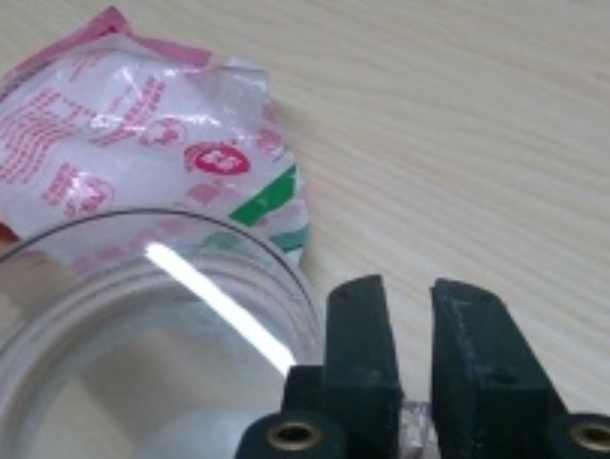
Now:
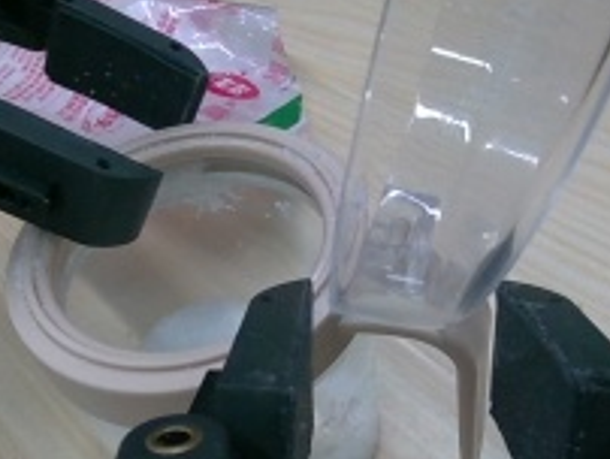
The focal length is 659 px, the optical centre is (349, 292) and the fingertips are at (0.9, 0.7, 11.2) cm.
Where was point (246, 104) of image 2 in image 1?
[236, 180]
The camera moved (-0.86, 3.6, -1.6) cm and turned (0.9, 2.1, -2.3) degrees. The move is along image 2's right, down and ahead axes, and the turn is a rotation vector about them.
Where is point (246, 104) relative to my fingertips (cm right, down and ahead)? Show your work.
In image 1: (236, 180)
Lens distortion: small
Corrected for the turn = (236, 180) rotated by (-0.9, -2.1, 2.3) degrees = (216, 185)
Disparity in y = 185 − 104 = 81 px
Pixels from centre = 185 − 292 = -107 px
Depth = (focal length × move down − pixels from centre × move ahead) / disparity = (659 × 3.6 − (-107) × (-1.6)) / 81 = (2372.4 − 171.2) / 81 = 2201.2 / 81 = 27.2 cm
Right of the camera = (x − centre x) × depth / focal length = (246 − 349) × 27.2 / 659 = -4.3 cm
Down from the camera = (y − centre y) × depth / focal length = (104 − 292) × 27.2 / 659 = -7.8 cm
From the fingertips = (right, down, depth) − fingertips = (-4.3, -7.8, 27.2) − (0.9, 0.7, 11.2) = (-5.2, -8.5, 16.0) cm
Would the fingertips close on that exact spot? no
